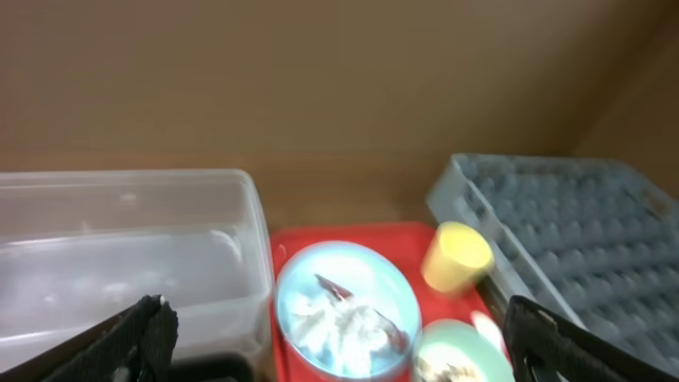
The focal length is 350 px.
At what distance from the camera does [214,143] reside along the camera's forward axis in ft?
1.949

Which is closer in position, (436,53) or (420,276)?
(420,276)

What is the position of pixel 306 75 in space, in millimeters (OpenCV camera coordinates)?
(-56, -191, 563)

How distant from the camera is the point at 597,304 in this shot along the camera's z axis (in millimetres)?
456

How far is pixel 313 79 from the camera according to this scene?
1.871 feet

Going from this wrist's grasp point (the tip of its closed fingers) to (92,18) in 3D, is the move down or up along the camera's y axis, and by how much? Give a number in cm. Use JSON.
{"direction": "up", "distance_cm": 24.6}

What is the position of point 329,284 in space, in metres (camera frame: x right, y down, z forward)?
(-0.014, 0.123, 0.456)

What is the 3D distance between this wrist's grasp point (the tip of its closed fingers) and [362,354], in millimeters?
336

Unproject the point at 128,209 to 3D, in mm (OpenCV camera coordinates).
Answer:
(-258, 21, 418)

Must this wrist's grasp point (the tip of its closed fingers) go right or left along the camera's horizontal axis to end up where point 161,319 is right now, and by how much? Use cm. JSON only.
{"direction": "left", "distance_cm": 4.5}

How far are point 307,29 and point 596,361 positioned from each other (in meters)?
0.535

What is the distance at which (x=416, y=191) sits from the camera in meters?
0.673

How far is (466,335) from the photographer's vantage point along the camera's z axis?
42.0 cm

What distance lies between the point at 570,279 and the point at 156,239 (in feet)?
1.868

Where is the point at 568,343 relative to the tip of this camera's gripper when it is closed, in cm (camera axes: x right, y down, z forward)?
(4.7, -0.3, -2.7)

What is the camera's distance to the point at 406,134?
729mm

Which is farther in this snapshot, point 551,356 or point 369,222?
point 369,222

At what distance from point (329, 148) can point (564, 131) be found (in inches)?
26.24

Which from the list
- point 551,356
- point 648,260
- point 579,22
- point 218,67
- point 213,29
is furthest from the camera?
point 579,22

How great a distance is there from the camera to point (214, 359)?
0.332m

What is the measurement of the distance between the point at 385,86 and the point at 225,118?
288 millimetres

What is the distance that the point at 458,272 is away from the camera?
452mm

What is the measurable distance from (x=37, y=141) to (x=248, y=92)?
0.311m

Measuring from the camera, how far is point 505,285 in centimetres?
48.6

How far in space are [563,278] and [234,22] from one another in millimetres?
580

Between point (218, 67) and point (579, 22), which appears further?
point (579, 22)

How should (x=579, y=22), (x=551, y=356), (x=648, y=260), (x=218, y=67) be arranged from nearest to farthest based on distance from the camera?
(x=551, y=356)
(x=218, y=67)
(x=648, y=260)
(x=579, y=22)
